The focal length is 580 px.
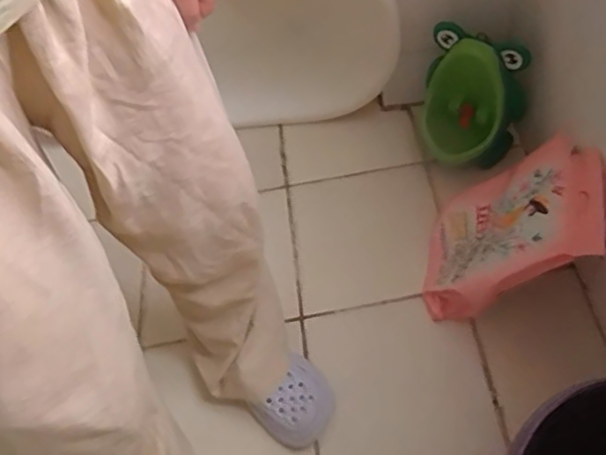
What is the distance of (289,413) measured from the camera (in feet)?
3.185

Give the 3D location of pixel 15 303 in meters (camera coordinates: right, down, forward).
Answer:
(-0.246, 0.063, 0.543)

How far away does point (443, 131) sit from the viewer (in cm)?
120.3

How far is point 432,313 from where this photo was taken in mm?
1056

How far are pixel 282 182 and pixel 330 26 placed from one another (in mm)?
360

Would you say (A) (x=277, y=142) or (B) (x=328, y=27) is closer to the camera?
(B) (x=328, y=27)

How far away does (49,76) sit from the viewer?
1.562 ft

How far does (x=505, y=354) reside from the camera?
1004 mm

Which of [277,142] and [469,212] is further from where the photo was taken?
[277,142]

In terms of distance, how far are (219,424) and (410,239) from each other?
0.477 metres

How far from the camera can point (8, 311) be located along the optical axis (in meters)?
0.541

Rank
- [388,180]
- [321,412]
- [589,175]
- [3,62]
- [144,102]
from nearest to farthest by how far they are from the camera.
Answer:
[3,62] → [144,102] → [589,175] → [321,412] → [388,180]

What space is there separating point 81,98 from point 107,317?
25.0cm

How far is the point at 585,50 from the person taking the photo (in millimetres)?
912

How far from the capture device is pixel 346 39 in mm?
1061

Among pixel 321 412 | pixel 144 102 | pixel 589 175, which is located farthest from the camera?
pixel 321 412

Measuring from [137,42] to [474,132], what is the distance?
0.811 meters

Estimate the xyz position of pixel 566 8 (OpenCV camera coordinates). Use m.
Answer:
(0.457, -0.379, 0.934)

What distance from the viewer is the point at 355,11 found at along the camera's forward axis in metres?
1.037

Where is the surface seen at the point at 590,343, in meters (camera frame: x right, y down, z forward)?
(0.487, 0.196, 0.968)

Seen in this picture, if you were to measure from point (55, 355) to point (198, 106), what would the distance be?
280 mm

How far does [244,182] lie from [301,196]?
563mm

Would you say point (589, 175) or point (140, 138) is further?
point (589, 175)
